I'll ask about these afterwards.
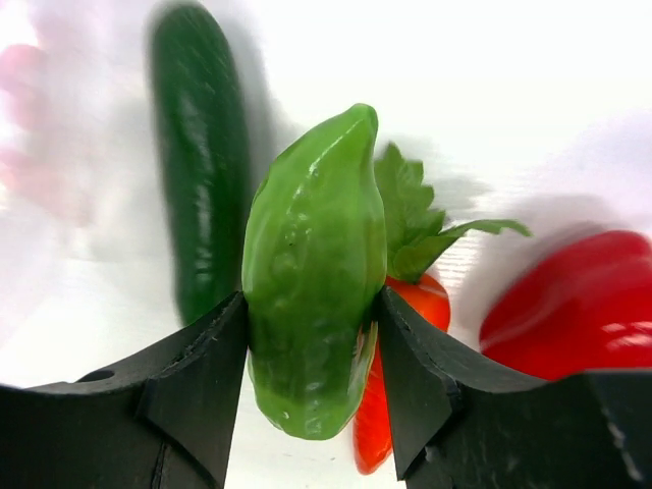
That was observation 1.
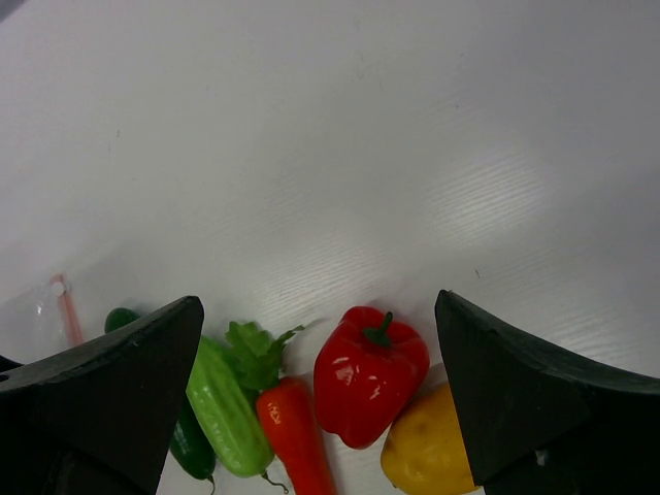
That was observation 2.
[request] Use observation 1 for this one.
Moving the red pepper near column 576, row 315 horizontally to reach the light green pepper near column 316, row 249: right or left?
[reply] left
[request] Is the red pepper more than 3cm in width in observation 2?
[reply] yes
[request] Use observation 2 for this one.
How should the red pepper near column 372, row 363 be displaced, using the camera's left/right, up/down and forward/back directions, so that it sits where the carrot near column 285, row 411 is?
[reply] left: 6.3cm; down: 5.3cm; forward: 5.3cm
